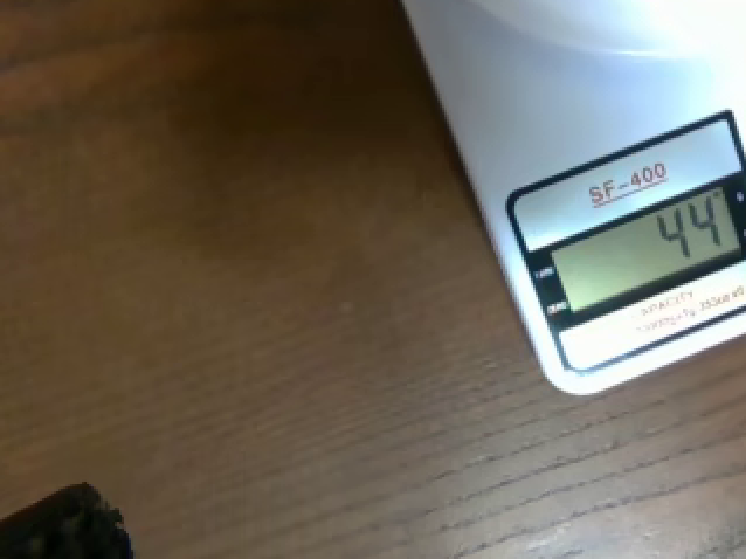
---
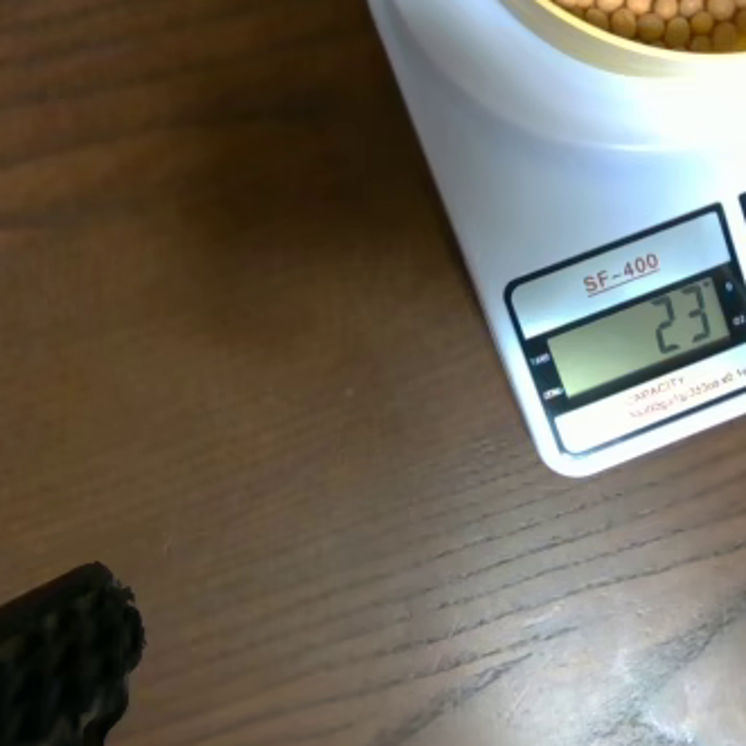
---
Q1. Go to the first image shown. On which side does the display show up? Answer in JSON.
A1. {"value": "right"}

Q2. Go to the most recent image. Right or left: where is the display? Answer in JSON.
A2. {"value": "right"}

